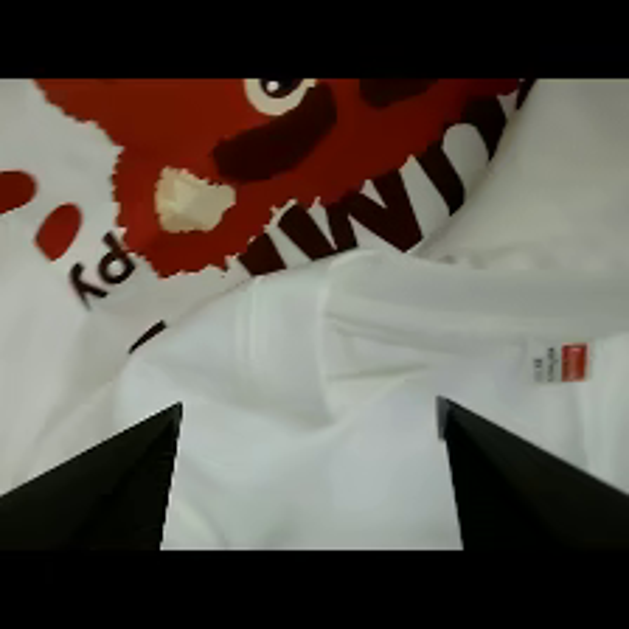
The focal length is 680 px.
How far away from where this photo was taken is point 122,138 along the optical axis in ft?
0.737

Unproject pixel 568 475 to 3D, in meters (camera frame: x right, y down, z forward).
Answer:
(0.035, 0.019, 0.086)

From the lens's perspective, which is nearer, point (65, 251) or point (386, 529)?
point (65, 251)

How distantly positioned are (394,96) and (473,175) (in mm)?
48

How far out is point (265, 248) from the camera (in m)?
0.255

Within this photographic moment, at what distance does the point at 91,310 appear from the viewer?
0.228 metres

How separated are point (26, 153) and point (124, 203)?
35 millimetres

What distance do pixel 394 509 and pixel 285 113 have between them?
174 millimetres

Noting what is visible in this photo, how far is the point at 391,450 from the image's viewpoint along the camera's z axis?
292mm

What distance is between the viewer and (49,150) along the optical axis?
0.696 feet

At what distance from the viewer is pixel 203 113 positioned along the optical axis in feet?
0.771

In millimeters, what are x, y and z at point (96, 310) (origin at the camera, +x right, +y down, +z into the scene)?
(-67, -5, 229)

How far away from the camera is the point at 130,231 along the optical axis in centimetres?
23.2

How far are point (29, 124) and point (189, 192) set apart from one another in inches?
2.21

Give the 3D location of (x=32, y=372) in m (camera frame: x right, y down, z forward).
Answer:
(-0.084, 0.015, 0.216)

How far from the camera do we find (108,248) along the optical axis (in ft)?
0.749

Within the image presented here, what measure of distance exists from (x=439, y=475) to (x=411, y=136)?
0.487ft

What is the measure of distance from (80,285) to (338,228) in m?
0.099

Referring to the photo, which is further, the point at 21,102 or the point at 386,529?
the point at 386,529

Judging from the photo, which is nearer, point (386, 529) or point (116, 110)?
point (116, 110)

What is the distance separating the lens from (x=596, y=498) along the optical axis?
0.263 feet
